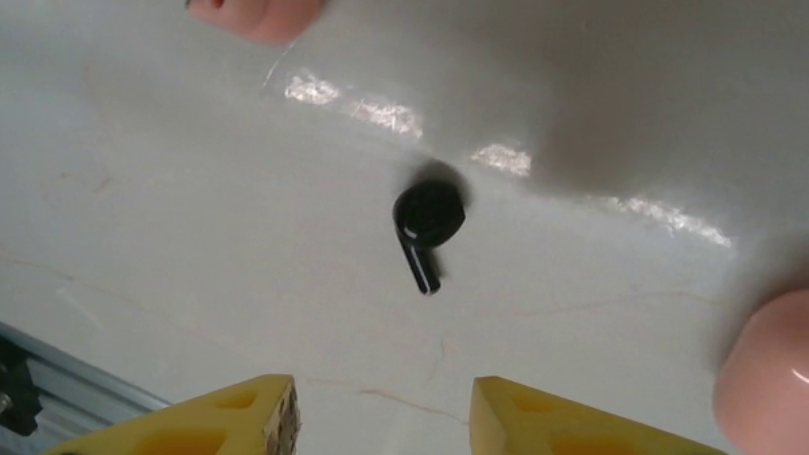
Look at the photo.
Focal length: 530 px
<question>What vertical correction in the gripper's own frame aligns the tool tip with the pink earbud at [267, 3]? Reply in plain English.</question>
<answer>Move the gripper 6.3 cm up.</answer>
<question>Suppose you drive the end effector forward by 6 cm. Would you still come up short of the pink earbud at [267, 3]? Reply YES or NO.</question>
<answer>NO</answer>
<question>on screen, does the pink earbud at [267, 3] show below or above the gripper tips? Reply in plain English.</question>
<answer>In the picture, the pink earbud at [267, 3] is above the gripper tips.</answer>
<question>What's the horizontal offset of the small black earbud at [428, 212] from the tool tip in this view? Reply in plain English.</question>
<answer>Roughly 1.0 cm right.</answer>
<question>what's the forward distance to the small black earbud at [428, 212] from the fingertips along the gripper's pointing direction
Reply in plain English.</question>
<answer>3.8 cm or so.</answer>
